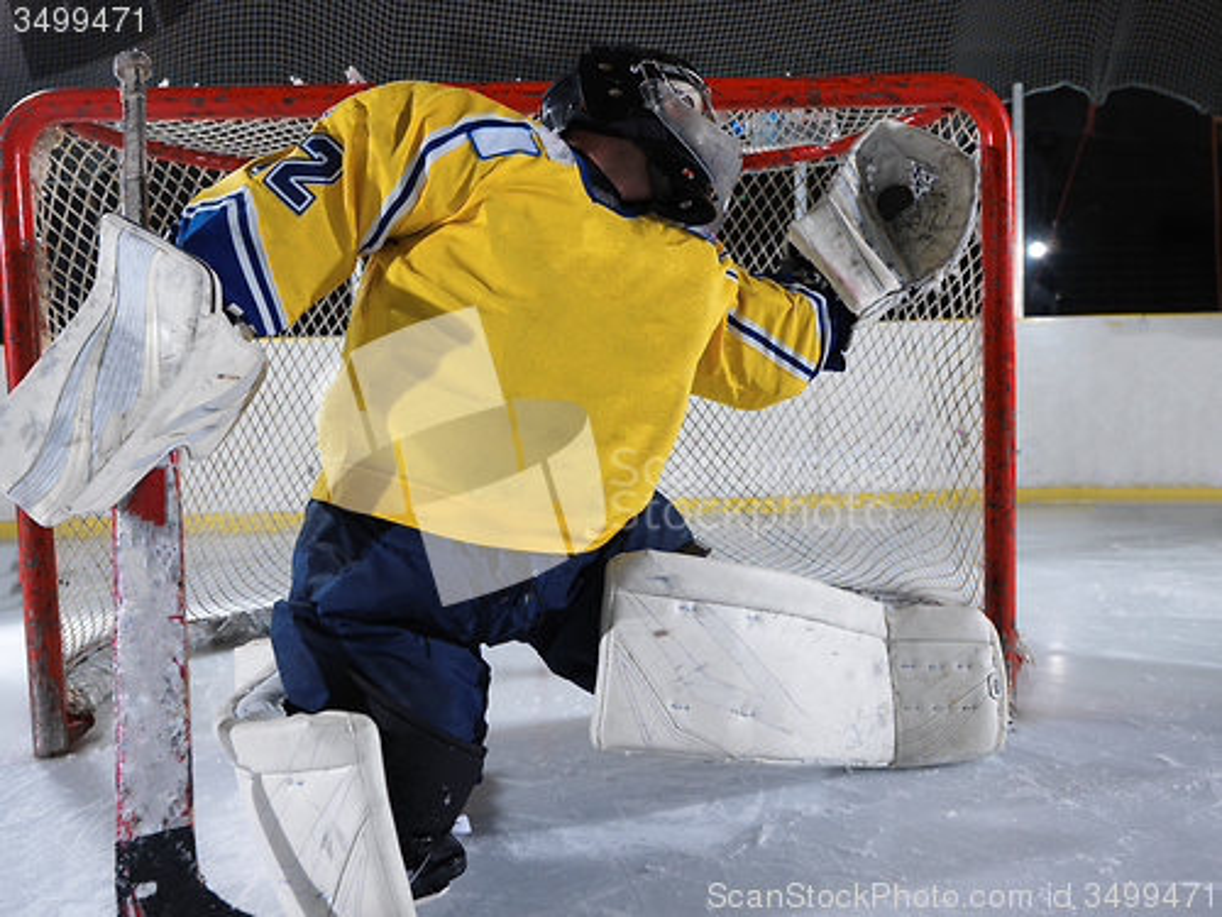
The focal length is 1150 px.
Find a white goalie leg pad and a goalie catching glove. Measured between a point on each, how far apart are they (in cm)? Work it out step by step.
White goalie leg pad: at (788, 668), depth ≈ 196.1 cm
Goalie catching glove: at (890, 216), depth ≈ 219.8 cm
Gap in the image plane ≈ 85.4 cm
Depth gap = 219.8 - 196.1 = 23.7 cm
Distance = √(gap in the image plane² + depth gap²) = √(85.4² + 23.7²) = 88.6 cm
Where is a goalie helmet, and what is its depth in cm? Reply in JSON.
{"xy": [653, 125], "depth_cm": 169.7}
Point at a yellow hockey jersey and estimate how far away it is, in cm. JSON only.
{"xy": [497, 319], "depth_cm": 161.4}
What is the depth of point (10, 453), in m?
1.336
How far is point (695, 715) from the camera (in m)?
1.899
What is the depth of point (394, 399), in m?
1.629
